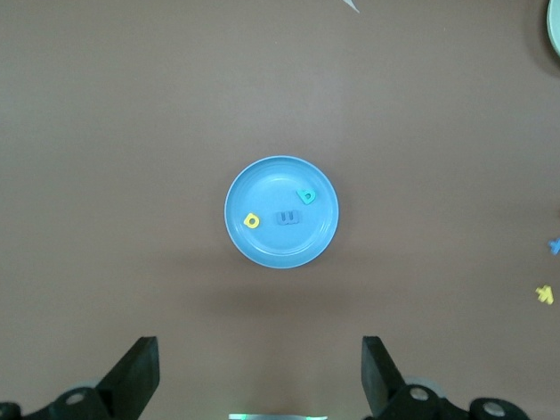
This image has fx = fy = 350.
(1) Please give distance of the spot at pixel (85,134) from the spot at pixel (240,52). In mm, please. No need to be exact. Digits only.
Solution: 312
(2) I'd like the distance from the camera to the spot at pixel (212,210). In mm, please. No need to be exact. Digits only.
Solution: 628
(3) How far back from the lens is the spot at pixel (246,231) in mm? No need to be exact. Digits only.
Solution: 622
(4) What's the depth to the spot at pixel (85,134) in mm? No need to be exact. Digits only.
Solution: 614
